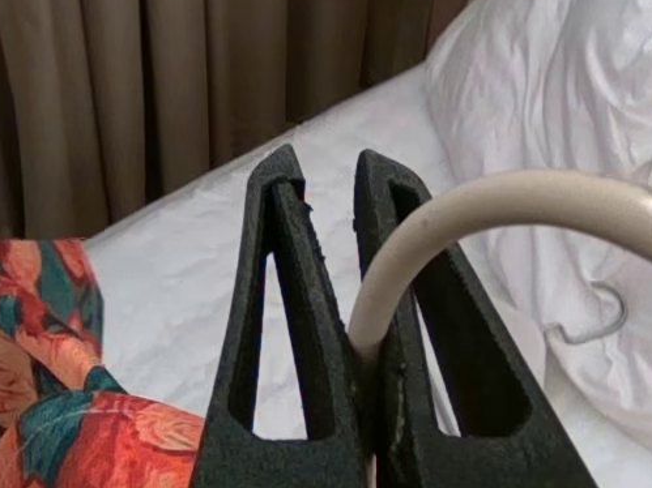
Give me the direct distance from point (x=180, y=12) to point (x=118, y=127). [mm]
~278 mm
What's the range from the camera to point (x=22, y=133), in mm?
~1678 mm
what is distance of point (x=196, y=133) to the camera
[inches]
~74.4 in
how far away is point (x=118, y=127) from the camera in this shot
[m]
~1.770 m
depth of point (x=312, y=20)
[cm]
~204.1 cm
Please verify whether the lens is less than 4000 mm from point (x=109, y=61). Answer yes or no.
Yes
